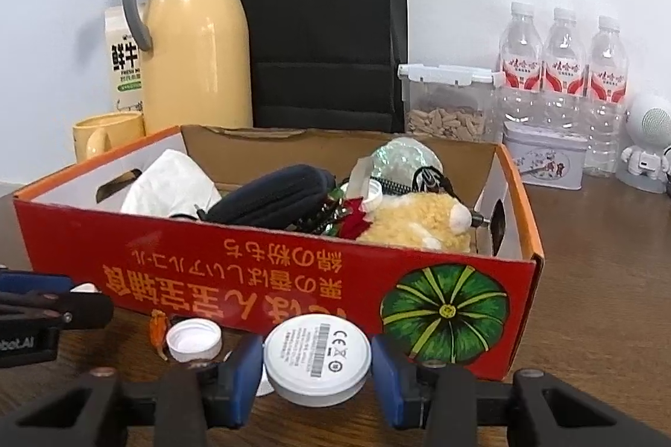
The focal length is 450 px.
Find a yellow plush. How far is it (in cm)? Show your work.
Pixel: (418, 220)
Opposite edges: (368, 214), (471, 225)
Apparent span = √((471 - 368)² + (225 - 214)²) = 104 px
True span ≈ 6.4 cm
Depth = focal length · true span / apparent span = 450 · 6.4 / 104 = 27.7 cm
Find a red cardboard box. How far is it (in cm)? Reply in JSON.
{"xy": [445, 304], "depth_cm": 19.2}
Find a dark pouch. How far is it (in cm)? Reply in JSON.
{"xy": [284, 196], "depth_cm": 23.7}
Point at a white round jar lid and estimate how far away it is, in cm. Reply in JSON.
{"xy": [315, 356], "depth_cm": 13.0}
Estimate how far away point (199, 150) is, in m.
0.457
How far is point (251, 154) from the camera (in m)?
0.442
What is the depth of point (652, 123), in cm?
45.9
